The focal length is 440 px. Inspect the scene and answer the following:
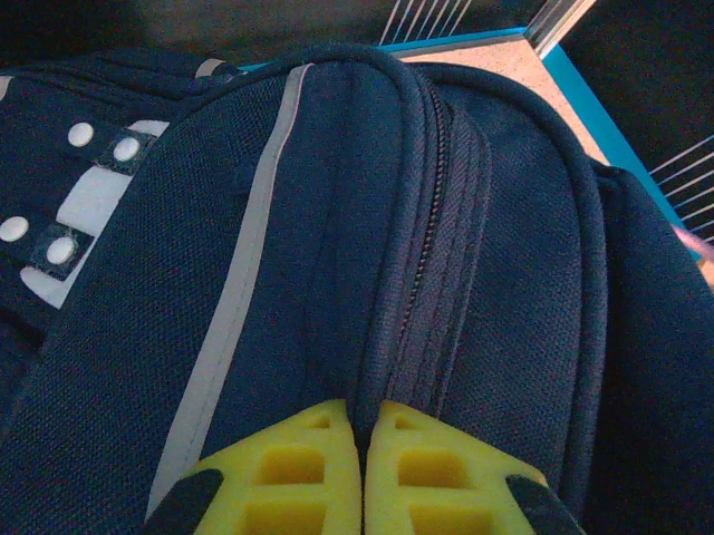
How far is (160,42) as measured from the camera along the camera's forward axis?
14.43 inches

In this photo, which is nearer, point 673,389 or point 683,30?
point 673,389

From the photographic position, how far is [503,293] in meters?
0.104

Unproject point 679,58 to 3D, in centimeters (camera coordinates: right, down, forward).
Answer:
(39.3, -25.4, 52.3)

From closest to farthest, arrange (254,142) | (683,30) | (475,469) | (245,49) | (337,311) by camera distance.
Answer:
1. (475,469)
2. (337,311)
3. (254,142)
4. (245,49)
5. (683,30)

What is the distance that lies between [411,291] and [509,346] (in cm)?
3.1

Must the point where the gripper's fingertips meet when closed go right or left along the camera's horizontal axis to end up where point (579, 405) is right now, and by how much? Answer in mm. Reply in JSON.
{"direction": "right", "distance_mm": 49}

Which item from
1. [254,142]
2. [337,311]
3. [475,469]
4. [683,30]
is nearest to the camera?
[475,469]

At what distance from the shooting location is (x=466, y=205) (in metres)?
0.095

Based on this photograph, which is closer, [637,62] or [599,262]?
[599,262]

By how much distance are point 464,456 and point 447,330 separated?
0.030 m

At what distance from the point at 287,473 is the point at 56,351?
0.084 m

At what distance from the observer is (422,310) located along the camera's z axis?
0.289 feet

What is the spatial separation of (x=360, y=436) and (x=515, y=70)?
601mm

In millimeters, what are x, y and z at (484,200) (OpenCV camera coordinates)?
(29, -15, 98)

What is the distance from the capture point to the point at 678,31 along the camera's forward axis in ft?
1.690

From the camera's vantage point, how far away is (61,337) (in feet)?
0.389

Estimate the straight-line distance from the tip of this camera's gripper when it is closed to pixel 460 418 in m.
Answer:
0.022

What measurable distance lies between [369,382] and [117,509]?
71 millimetres

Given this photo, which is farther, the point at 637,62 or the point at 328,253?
the point at 637,62

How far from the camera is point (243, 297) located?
110 mm

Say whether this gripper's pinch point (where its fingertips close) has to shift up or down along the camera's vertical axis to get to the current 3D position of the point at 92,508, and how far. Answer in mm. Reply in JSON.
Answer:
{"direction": "down", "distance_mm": 22}

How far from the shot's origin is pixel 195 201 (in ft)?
0.403

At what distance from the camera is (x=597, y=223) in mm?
106

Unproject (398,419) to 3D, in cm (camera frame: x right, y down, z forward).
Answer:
(0.8, 2.8, 8.0)

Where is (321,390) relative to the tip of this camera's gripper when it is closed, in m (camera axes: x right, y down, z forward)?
(-0.009, -0.006, 0.005)

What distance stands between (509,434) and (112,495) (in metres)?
0.093
